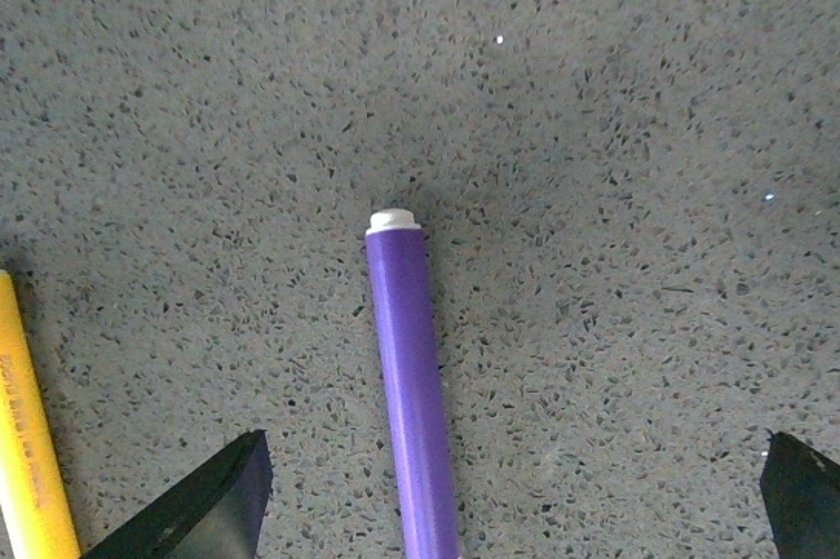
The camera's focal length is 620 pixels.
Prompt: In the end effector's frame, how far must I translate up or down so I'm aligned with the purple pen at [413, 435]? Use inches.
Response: down by 1.5

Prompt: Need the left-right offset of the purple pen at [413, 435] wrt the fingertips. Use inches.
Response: left by 0.8

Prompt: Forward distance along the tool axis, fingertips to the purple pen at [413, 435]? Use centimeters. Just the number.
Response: 5.1

